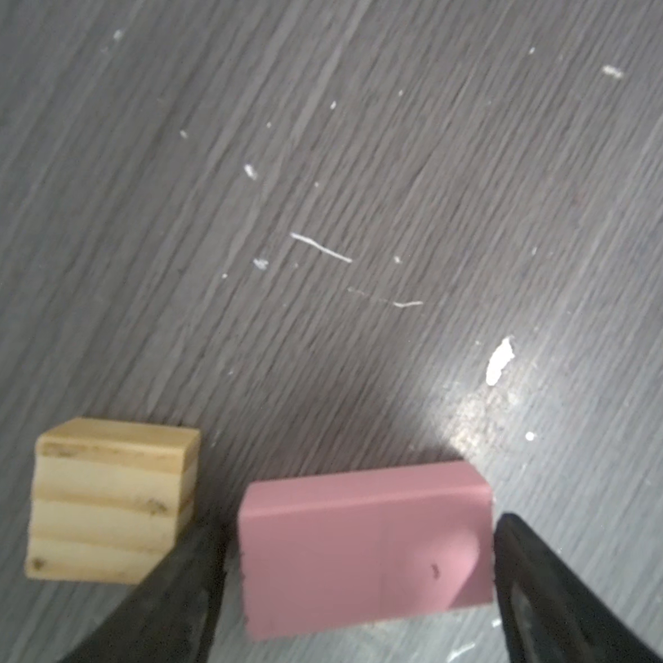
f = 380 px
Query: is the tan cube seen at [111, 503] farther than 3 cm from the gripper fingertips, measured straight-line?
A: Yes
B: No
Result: A: Yes
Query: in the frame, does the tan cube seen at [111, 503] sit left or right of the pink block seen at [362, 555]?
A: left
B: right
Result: A: left
